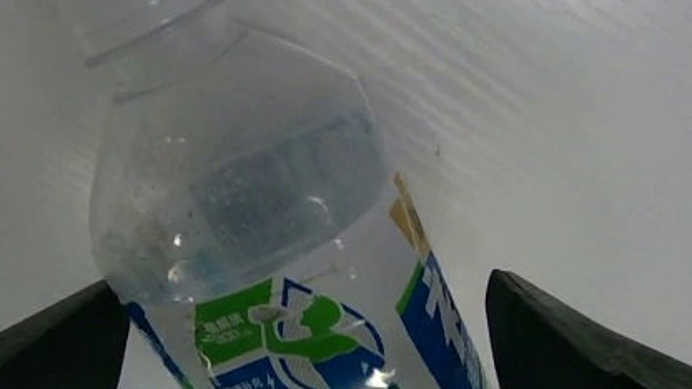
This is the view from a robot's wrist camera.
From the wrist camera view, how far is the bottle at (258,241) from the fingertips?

The gap is 30 millimetres.

